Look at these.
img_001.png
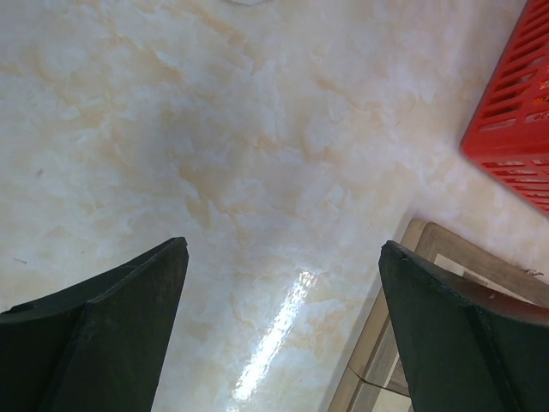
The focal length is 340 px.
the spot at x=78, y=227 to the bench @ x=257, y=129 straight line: 15 cm
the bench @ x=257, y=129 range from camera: 26 cm
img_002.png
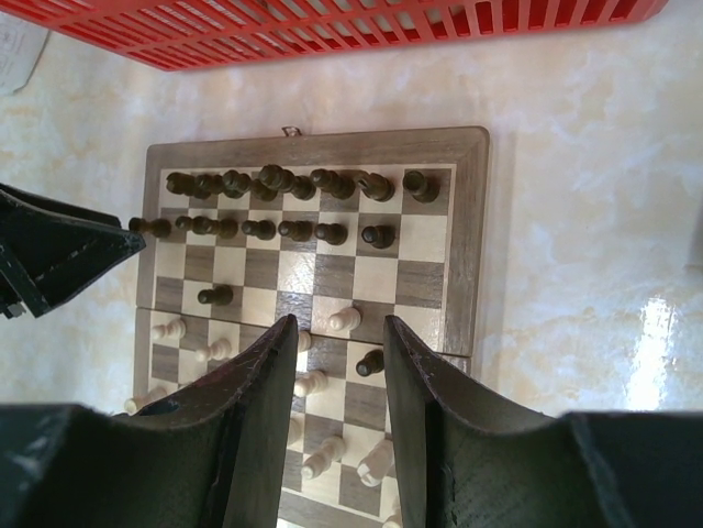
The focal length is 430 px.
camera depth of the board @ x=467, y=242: 27 cm
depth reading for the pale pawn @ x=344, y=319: 28 cm
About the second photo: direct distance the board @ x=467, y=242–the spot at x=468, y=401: 20 cm
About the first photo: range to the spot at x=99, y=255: 24 cm
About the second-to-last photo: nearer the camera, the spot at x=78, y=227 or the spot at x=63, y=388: The spot at x=63, y=388
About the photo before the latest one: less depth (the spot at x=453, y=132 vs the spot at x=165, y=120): The spot at x=165, y=120
